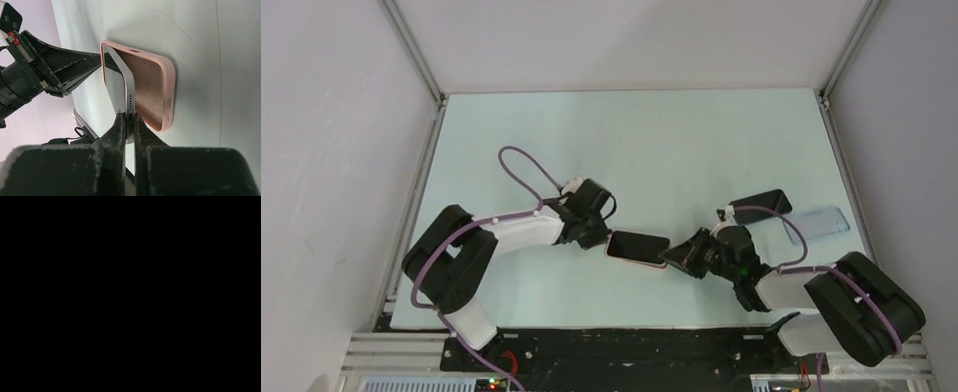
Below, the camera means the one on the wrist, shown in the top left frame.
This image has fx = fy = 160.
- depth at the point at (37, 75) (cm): 21.6
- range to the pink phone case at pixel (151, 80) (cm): 15.8
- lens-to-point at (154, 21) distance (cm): 14.7
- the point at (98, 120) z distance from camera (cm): 41.3
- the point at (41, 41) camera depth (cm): 24.1
